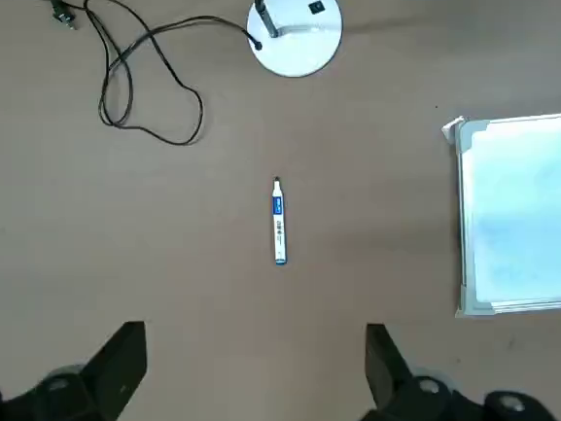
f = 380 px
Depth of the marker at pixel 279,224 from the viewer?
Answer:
58.6 cm.
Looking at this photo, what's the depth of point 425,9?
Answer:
54.7 cm.
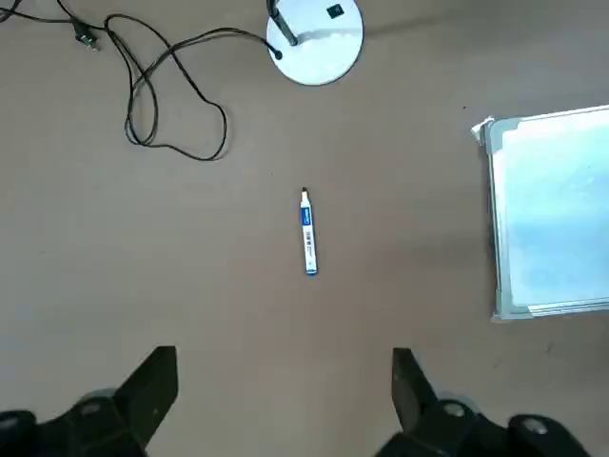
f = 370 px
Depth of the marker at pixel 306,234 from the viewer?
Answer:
57.2 cm.
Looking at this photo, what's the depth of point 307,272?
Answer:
58.0 cm.
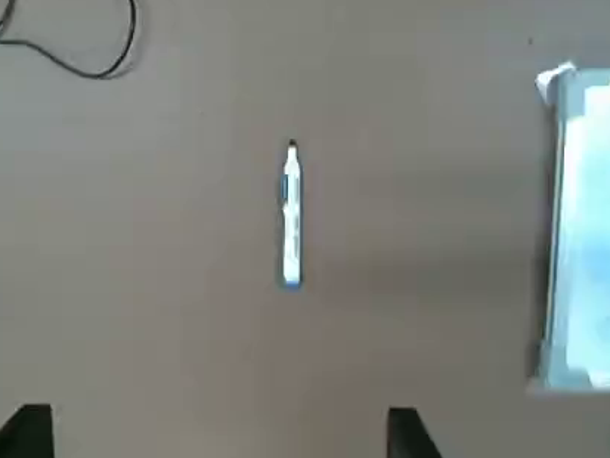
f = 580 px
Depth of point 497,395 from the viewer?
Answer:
57.5 cm.
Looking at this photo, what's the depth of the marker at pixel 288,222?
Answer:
53.8 cm.
